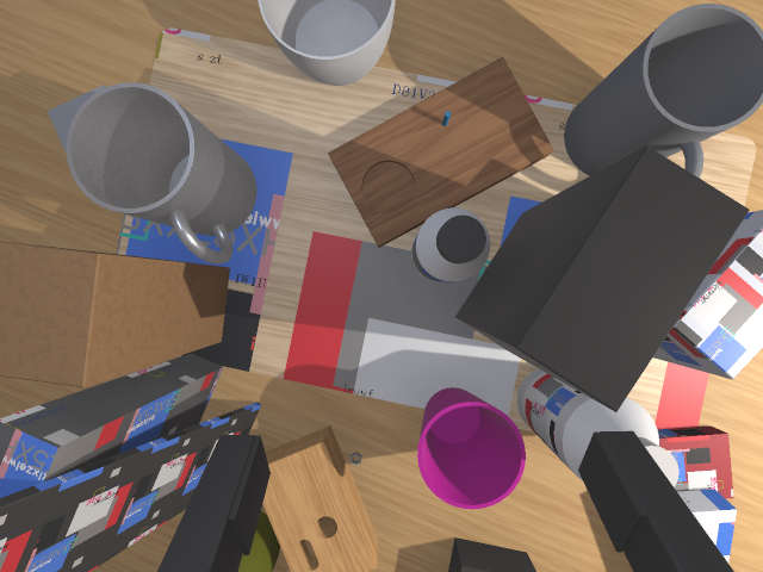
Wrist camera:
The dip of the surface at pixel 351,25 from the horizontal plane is 0°.
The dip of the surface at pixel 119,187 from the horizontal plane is 90°.
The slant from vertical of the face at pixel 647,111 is 0°.
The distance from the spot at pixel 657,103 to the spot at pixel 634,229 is 0.12 metres.
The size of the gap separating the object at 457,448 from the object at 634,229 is 0.04 metres.
